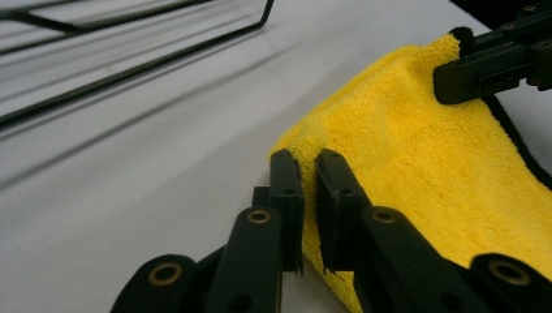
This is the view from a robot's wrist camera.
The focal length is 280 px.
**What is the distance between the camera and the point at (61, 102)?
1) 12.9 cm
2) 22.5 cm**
1

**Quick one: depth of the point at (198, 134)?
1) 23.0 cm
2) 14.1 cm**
2

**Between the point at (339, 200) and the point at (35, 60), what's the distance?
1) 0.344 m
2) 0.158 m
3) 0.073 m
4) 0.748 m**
2

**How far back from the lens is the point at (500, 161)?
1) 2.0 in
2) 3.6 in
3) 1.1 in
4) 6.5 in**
4

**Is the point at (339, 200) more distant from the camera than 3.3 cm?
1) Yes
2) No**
1

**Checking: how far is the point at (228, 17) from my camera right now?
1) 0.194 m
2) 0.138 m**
1

